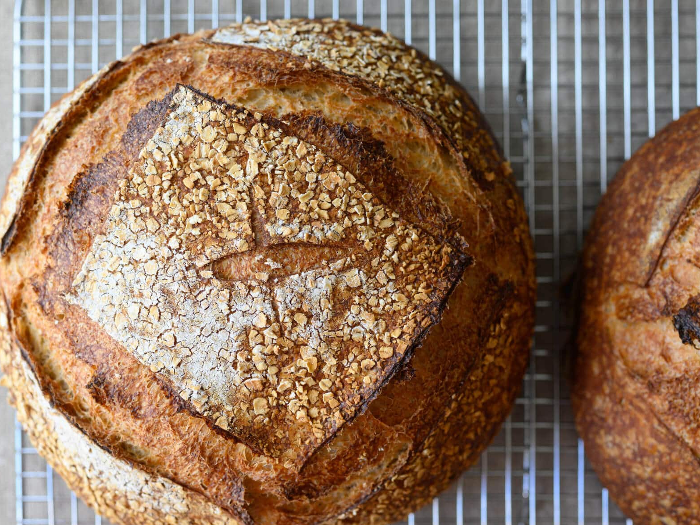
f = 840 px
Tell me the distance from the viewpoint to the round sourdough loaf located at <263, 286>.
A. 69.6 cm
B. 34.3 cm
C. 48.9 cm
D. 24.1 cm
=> B. 34.3 cm
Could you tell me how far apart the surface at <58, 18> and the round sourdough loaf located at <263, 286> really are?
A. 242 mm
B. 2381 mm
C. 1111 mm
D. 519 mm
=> A. 242 mm
